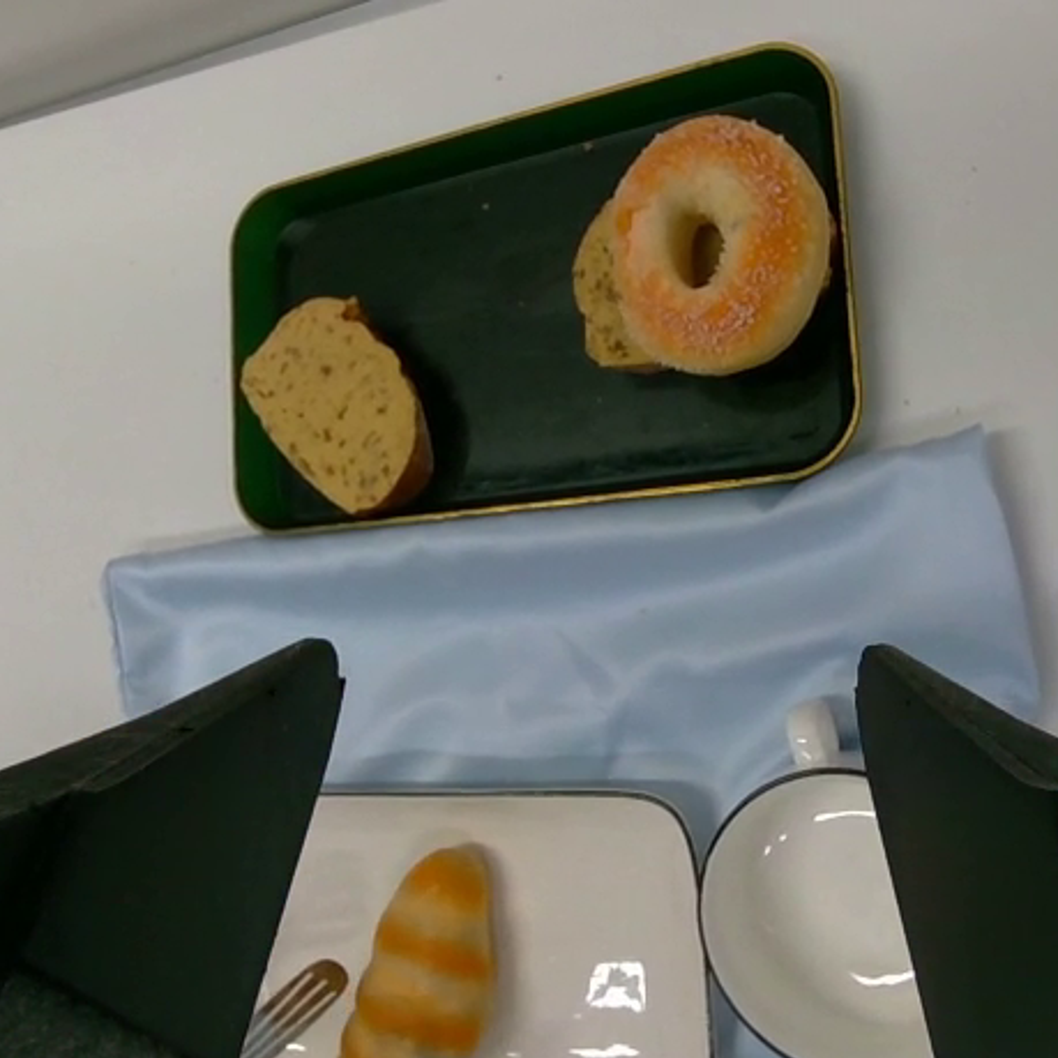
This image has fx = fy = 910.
Question: If someone blew on the donut from the side facing away from the middle of the photo, which way would it drift in the image, right or left?
Answer: left

Question: Suppose a sheet of paper hides the photo's left half. Would most of the donut be hidden?
Answer: no

